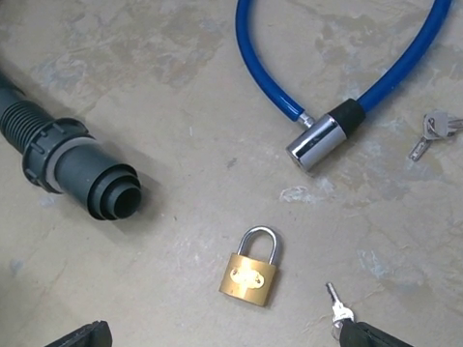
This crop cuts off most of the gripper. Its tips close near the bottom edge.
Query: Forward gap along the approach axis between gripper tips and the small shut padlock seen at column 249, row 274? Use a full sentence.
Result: Moving straight along its axis, the tool tip reaches the level of the small shut padlock seen at column 249, row 274 after 12.6 centimeters.
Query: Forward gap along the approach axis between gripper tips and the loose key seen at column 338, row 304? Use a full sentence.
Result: Moving straight along its axis, the tool tip reaches the level of the loose key seen at column 338, row 304 after 9.9 centimeters.
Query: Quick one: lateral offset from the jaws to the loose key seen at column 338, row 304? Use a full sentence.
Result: I need to move sideways to line up with the loose key seen at column 338, row 304, and the move is 7.8 centimeters right.
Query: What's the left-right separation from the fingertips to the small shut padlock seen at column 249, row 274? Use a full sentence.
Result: The horizontal offset in the image from the tool tip to the small shut padlock seen at column 249, row 274 is 1.7 centimeters right.
